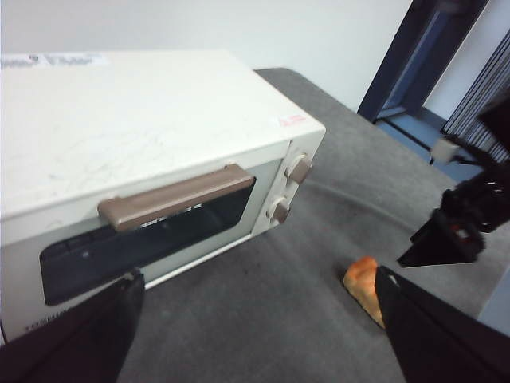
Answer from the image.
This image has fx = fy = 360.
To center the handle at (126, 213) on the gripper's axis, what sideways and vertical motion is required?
Left 9.9 cm, down 3.6 cm.
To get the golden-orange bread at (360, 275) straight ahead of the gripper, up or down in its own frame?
Down.
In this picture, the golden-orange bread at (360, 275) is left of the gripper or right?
Right.
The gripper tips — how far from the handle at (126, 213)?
~17.2 cm.
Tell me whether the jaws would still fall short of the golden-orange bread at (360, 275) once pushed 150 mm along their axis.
Yes.
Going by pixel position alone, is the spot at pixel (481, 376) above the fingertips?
No.
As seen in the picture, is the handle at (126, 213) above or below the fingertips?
Above.
